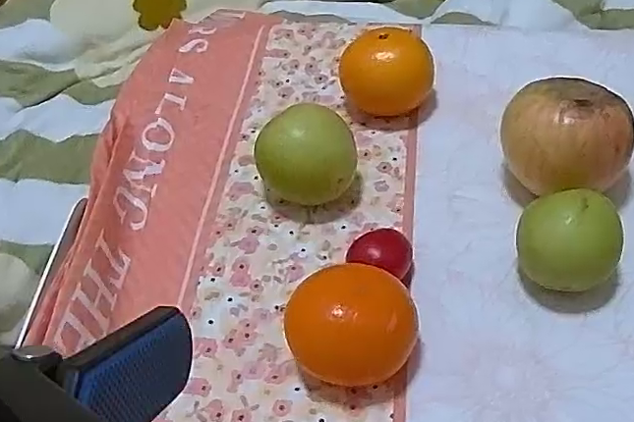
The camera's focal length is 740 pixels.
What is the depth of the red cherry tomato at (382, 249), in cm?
35.8
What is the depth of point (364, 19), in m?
0.871
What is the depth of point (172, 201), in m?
0.404
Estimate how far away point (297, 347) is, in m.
0.306
